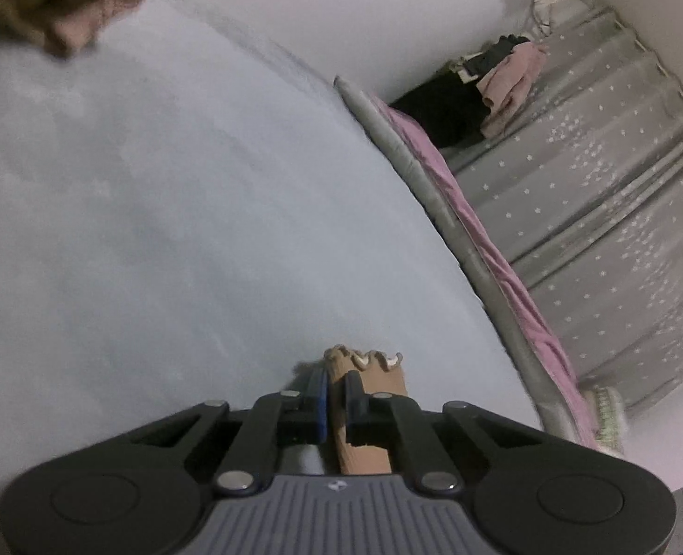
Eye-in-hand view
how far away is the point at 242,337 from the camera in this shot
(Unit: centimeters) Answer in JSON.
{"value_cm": 13.3}
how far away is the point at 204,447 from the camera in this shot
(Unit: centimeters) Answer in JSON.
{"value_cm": 7.1}
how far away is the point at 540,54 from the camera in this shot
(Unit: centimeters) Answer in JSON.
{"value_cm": 172.2}
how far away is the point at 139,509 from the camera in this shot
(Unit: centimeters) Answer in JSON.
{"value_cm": 4.4}
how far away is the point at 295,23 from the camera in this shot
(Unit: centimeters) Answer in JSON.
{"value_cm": 118.6}
